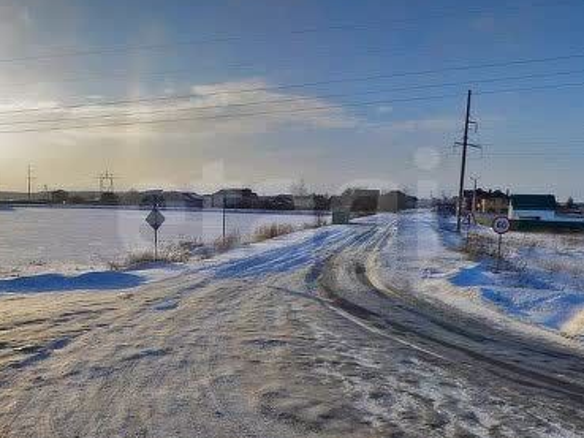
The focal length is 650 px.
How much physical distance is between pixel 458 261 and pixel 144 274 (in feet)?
41.5

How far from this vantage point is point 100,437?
18.3 ft

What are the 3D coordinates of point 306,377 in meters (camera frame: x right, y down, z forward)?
(0.17, 1.88, 7.75)

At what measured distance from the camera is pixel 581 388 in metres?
7.77

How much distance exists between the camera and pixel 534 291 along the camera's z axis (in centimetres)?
1629

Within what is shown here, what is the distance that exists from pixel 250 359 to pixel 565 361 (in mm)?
4460

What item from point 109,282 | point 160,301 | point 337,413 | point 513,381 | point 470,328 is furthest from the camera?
point 109,282

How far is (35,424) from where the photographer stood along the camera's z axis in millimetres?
5854

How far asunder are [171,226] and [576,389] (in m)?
57.3

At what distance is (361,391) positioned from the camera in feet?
23.6

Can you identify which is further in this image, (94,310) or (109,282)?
(109,282)

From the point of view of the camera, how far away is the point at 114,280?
1809cm

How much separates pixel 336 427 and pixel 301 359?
2733 mm

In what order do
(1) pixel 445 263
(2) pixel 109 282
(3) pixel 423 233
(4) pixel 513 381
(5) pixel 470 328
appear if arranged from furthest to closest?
(3) pixel 423 233 → (1) pixel 445 263 → (2) pixel 109 282 → (5) pixel 470 328 → (4) pixel 513 381

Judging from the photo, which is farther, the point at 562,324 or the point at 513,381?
the point at 562,324

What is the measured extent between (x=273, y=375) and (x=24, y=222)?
232 feet

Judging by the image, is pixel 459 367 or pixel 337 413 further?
pixel 459 367

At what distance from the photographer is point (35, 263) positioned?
27192 mm

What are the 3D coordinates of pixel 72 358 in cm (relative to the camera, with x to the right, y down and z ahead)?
(-288, 183, 850)

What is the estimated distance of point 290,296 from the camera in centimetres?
1543

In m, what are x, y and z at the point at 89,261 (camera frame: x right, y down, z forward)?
(-8.75, 1.87, 28.02)

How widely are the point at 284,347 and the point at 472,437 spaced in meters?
4.05

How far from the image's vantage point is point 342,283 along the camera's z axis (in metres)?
18.5
